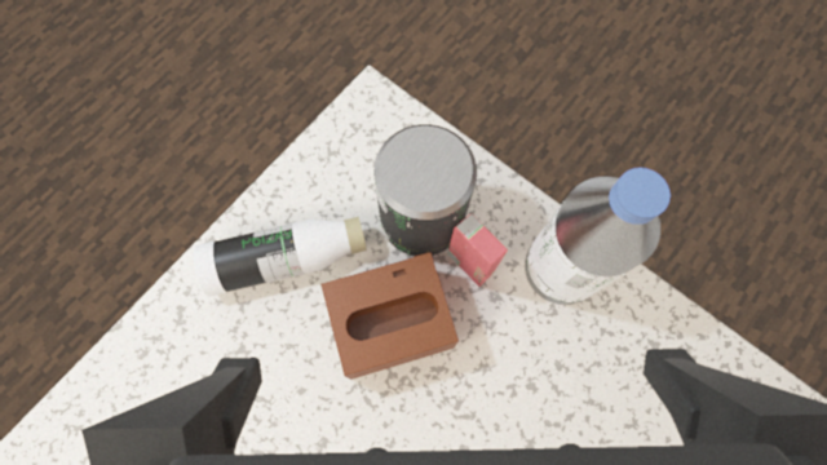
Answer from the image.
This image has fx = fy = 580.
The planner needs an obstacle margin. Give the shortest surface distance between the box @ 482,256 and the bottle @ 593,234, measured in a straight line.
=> 1.1 inches
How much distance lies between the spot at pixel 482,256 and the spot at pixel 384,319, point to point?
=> 3.9 inches
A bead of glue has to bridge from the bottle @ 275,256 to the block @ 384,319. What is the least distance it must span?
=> 0.8 inches
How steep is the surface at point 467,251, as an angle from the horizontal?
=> 90 deg
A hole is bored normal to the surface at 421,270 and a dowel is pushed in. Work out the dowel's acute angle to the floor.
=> 90 deg
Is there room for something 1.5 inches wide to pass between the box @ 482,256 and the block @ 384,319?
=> nope
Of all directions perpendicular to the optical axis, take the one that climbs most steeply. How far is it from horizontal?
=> 17 deg
